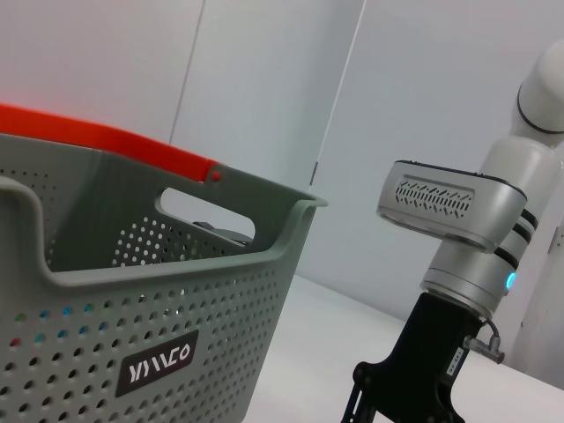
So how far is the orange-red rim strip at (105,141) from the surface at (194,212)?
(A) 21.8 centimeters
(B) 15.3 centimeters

(A) 21.8 centimeters

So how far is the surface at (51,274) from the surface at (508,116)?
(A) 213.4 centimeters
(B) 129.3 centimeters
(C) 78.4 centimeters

(C) 78.4 centimeters

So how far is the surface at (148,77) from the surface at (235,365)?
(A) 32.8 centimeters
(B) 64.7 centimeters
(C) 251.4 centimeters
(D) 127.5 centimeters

(A) 32.8 centimeters

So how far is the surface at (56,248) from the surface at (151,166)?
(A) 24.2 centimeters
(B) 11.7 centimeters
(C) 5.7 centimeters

(B) 11.7 centimeters

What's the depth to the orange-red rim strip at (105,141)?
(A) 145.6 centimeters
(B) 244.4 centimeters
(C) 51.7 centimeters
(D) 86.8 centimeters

(C) 51.7 centimeters

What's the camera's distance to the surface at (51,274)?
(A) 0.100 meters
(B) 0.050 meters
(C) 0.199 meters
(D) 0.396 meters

(C) 0.199 meters

